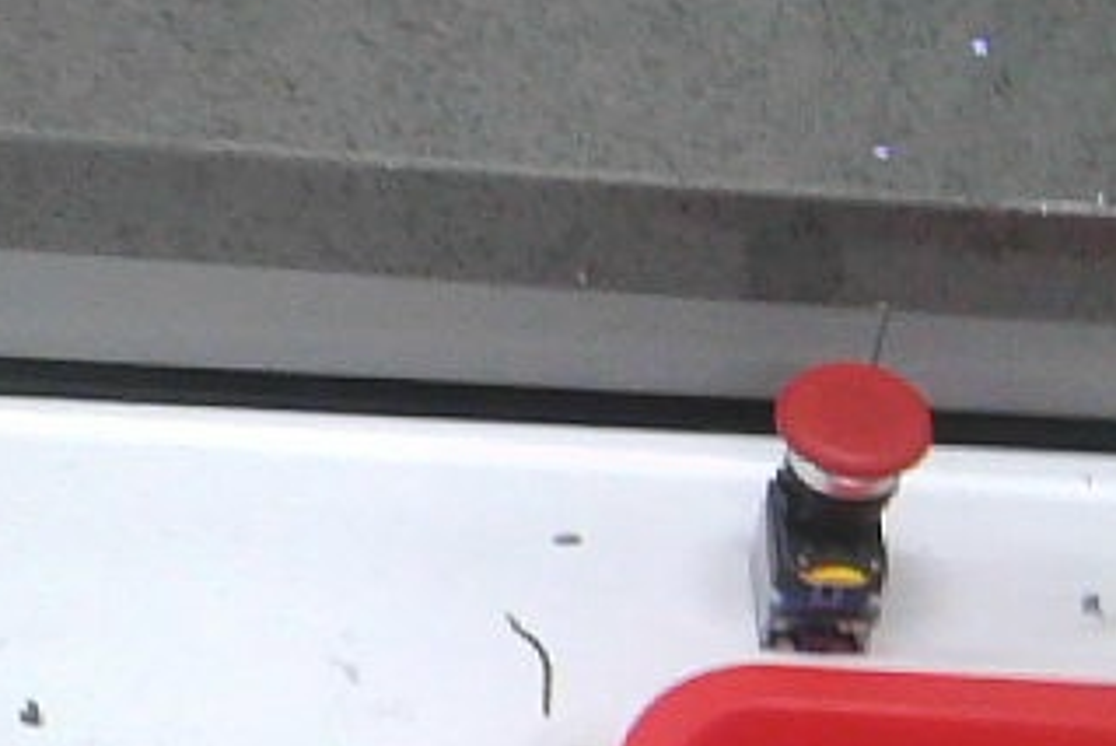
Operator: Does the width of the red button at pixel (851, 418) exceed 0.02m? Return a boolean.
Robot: true
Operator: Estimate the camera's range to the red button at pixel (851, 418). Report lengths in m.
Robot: The camera is 0.423m from the red button at pixel (851, 418).
